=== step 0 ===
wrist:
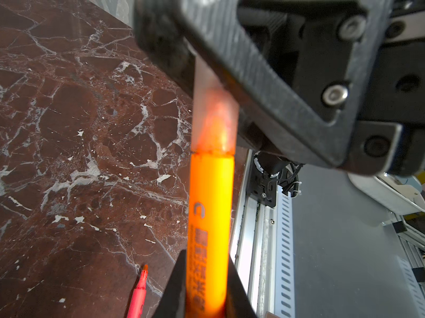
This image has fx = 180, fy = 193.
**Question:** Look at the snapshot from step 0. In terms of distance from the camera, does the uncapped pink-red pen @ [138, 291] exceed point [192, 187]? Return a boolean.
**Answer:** true

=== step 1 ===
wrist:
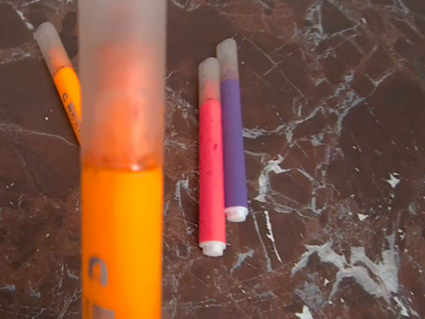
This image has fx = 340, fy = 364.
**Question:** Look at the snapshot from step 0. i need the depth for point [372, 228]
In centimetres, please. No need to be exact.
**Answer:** 51 cm

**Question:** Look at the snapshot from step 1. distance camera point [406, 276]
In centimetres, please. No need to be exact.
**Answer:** 28 cm

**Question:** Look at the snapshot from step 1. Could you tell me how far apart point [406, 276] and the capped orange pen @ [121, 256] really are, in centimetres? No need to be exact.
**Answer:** 27 cm

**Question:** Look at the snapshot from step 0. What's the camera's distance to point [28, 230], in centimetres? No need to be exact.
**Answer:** 21 cm

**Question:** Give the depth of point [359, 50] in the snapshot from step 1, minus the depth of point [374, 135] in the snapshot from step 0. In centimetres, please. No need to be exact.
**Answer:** 30 cm

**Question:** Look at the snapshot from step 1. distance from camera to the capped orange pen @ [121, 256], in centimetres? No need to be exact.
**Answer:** 6 cm

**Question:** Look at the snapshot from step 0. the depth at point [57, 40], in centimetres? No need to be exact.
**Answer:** 39 cm

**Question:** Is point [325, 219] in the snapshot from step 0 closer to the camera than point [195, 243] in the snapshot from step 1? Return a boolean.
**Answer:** false

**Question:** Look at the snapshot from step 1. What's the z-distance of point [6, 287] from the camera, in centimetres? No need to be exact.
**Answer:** 15 cm

